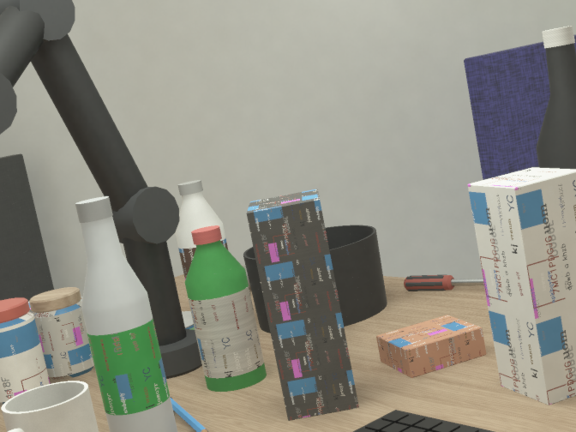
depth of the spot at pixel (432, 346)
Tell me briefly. About 0.952 m.
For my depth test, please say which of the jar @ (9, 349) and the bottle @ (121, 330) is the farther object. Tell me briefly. The jar is the more distant one.
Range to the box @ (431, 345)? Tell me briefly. 0.951 m, roughly.
